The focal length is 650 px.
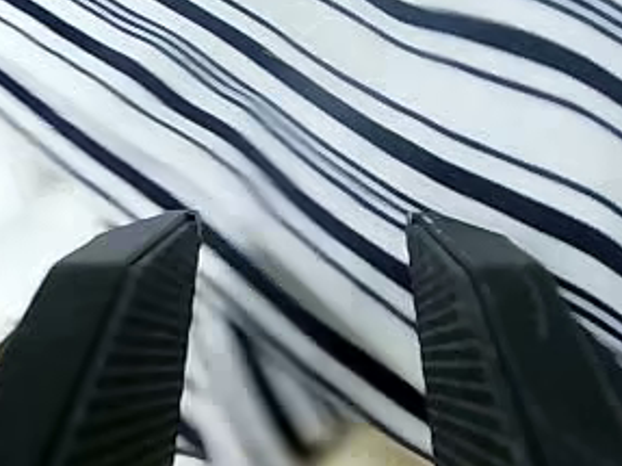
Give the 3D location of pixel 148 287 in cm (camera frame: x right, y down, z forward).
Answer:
(-1.8, 0.6, 7.4)

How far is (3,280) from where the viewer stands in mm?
137

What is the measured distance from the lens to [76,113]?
0.450 feet

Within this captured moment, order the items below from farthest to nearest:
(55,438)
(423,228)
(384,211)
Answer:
1. (384,211)
2. (423,228)
3. (55,438)

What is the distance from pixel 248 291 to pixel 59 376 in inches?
2.53

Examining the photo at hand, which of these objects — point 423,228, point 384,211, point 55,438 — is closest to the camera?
point 55,438

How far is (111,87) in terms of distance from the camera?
0.136m

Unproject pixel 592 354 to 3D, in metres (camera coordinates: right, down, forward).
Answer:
(0.027, 0.011, 0.062)

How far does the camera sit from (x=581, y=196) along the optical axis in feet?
0.358

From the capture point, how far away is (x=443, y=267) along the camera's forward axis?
78mm

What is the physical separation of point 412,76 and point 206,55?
44 mm

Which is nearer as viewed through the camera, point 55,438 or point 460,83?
point 55,438

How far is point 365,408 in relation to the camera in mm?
113

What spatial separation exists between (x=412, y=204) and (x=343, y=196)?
0.013 metres

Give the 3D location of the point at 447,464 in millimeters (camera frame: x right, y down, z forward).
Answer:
(16, 27, 79)

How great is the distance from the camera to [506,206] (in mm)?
115

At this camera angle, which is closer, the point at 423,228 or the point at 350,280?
the point at 423,228

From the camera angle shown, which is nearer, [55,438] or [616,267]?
[55,438]

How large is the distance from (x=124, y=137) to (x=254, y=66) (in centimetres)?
3.0

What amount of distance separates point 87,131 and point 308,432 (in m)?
0.075

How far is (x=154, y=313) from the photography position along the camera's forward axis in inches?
2.99

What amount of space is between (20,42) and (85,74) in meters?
0.020

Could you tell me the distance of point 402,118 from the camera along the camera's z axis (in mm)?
116
